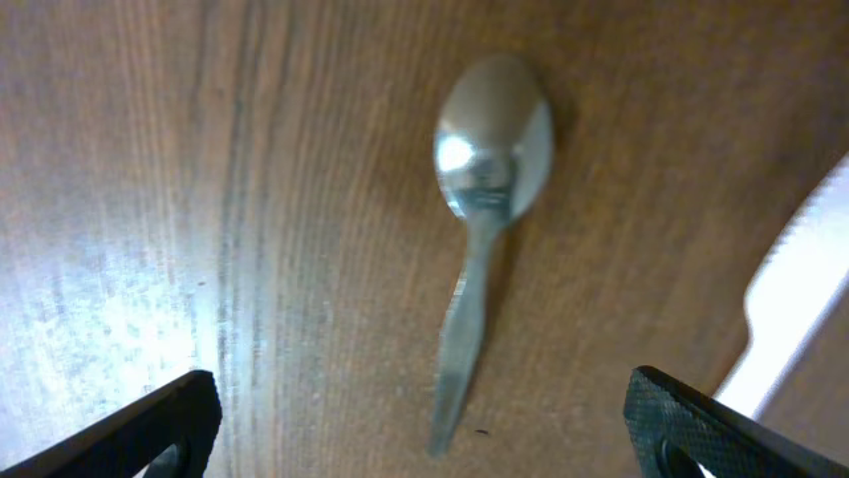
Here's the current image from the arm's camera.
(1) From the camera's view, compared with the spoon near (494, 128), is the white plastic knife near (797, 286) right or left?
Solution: right
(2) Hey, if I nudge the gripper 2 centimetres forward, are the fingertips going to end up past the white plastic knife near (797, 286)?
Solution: no
